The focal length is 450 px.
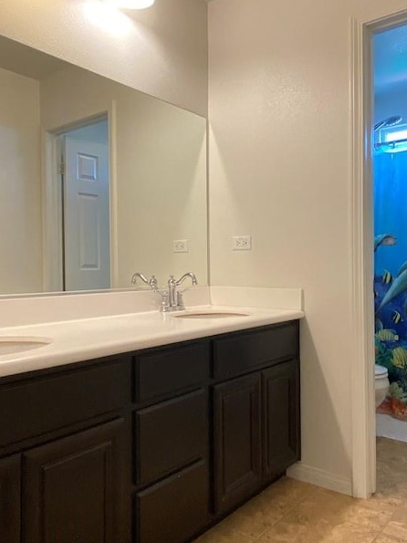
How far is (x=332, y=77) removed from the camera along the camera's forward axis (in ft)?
6.64

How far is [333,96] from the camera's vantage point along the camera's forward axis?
2.02 metres

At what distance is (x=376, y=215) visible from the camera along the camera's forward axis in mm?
3436

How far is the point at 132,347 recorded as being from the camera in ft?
4.23

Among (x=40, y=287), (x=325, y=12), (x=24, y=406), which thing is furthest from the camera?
(x=325, y=12)

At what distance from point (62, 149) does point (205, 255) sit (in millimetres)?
952

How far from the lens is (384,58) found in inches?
113

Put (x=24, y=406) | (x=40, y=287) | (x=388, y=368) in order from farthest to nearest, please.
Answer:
1. (x=388, y=368)
2. (x=40, y=287)
3. (x=24, y=406)

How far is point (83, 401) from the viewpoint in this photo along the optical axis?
1.17m

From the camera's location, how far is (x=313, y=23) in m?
2.08

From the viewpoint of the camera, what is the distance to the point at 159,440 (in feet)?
4.62

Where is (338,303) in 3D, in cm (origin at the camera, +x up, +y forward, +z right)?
(-14, 203, 60)

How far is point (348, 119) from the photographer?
1.98 metres

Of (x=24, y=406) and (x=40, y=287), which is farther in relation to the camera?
(x=40, y=287)

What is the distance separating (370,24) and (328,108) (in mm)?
369

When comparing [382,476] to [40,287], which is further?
[382,476]

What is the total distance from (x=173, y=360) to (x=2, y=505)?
62 cm

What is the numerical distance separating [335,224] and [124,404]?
1.24 m

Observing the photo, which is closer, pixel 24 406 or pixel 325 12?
pixel 24 406

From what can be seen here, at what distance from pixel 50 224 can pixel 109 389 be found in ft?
2.75

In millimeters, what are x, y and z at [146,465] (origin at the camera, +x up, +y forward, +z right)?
(-590, 1361, -174)

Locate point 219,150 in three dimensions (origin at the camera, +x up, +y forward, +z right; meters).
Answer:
(0.65, 2.41, 0.08)

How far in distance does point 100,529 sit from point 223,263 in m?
1.46
